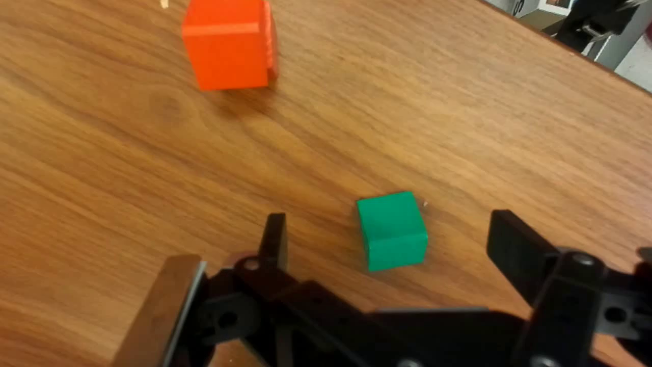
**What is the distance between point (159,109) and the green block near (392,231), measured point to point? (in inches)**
5.1 in

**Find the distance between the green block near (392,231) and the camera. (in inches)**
7.0 in

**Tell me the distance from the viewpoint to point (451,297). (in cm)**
20.0 cm

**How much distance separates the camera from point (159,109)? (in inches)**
7.3 in

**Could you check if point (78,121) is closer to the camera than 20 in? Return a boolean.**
True

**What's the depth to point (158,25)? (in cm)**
18.2 cm

